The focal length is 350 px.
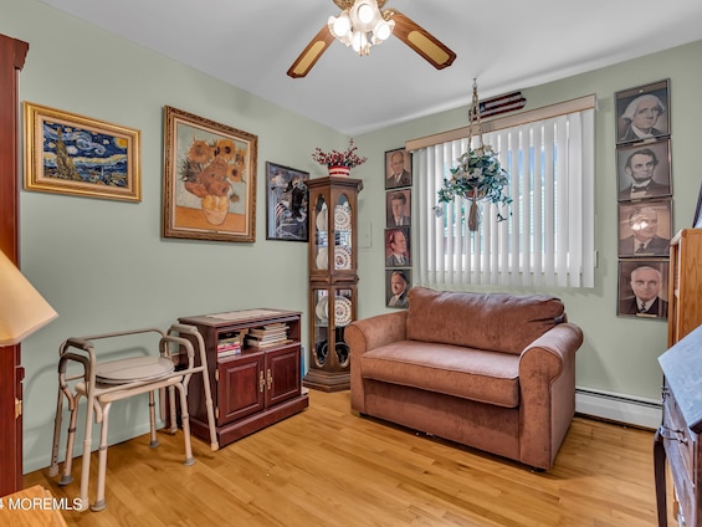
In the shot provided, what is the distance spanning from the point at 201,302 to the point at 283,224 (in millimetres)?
1025

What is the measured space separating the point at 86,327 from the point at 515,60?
329 cm

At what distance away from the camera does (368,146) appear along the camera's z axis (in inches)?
150

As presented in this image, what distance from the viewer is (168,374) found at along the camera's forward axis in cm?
190

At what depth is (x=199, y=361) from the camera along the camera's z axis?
2.34 metres

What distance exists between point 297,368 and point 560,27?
2885 millimetres

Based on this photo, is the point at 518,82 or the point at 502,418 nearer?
the point at 502,418

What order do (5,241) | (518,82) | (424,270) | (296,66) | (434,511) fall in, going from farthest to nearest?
(424,270), (518,82), (296,66), (434,511), (5,241)

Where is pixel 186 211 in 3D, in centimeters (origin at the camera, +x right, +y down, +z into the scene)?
(-118, -37, 255)

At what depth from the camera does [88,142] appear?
210cm

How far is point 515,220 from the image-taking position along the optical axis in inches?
112

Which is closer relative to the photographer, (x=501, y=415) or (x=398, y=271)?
(x=501, y=415)

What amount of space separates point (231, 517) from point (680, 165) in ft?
10.8

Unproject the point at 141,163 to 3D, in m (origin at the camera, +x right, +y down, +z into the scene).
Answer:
(-1.37, -0.66, 2.32)

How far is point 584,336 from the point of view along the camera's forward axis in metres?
2.63

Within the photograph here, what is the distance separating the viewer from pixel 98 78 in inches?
84.2

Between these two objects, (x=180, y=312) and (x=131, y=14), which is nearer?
(x=131, y=14)

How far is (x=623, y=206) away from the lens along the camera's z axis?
2.44 m

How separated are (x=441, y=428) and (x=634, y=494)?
0.95 m

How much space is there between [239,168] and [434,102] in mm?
1815

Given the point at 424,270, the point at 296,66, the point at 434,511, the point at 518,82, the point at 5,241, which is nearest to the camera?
the point at 5,241

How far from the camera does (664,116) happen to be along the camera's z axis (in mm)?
2312

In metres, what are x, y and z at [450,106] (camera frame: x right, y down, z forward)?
(0.91, -1.44, 3.21)
